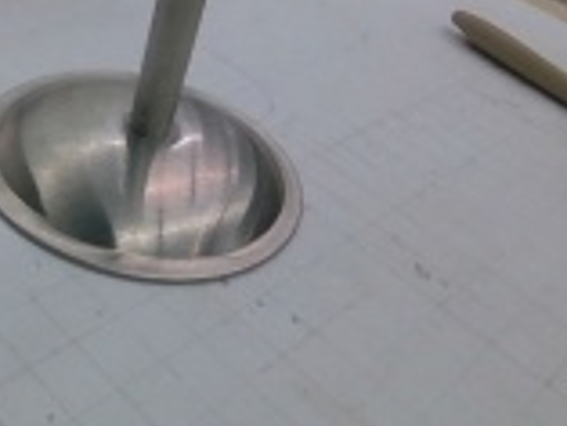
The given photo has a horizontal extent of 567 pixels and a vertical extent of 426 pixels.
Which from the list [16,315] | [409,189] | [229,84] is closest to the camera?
[16,315]

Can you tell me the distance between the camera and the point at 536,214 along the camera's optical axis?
42.0cm

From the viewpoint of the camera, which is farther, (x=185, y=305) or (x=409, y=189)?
(x=409, y=189)

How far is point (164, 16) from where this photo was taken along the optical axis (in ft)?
0.983

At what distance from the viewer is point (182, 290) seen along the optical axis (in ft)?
0.980

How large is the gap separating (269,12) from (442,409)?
1.013 ft

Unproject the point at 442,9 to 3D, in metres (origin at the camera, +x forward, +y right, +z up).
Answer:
(0.611, 0.115, 0.153)

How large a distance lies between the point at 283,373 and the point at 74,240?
0.093 m

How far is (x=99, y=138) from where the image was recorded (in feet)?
1.139

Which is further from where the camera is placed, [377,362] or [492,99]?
[492,99]

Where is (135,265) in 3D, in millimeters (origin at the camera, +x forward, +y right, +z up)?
(297, -57, -20)

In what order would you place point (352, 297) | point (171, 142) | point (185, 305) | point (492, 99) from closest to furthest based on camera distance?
1. point (185, 305)
2. point (352, 297)
3. point (171, 142)
4. point (492, 99)

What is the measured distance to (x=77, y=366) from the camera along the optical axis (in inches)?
10.05

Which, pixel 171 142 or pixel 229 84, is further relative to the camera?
pixel 229 84

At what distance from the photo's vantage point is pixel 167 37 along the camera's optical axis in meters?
0.304

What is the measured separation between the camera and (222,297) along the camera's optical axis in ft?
0.992

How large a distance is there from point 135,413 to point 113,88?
185mm

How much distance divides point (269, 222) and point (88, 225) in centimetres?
8.0

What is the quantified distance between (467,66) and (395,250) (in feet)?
0.734

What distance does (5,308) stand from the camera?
0.863 feet

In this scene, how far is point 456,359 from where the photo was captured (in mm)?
318

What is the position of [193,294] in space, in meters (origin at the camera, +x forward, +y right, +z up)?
(0.298, -0.035, -0.031)

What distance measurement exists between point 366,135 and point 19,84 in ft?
0.602
